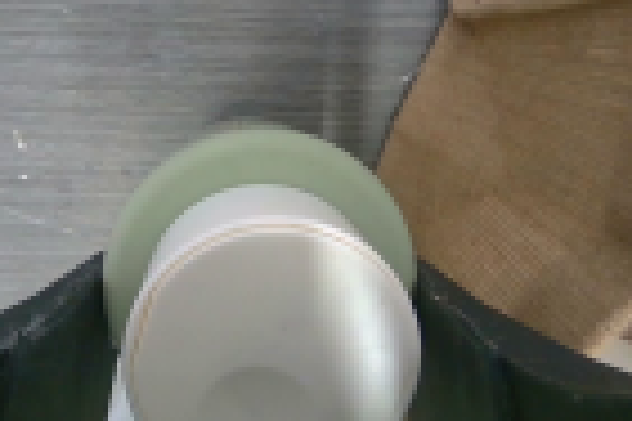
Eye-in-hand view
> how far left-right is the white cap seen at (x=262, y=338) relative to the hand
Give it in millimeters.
2 mm to the right.
